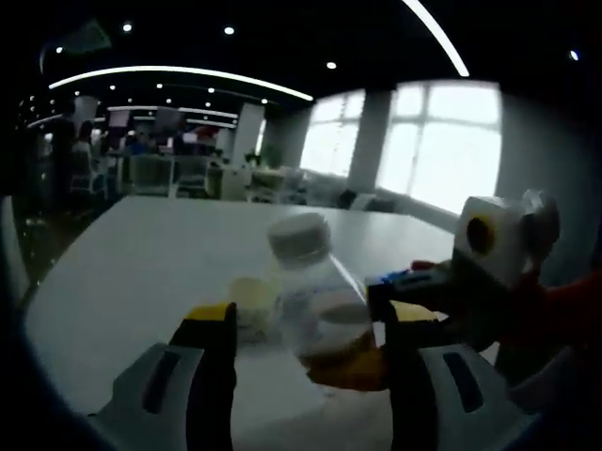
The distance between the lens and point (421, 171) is 2.27 m.
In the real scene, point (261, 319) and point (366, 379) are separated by 0.19 m, point to point.
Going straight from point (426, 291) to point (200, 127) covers 6.07 m.
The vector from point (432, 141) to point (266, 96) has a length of 4.41 m.
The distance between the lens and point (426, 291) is 0.13 m.
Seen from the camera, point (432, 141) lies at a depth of 2.10 m.
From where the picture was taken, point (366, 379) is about 0.08 m away.
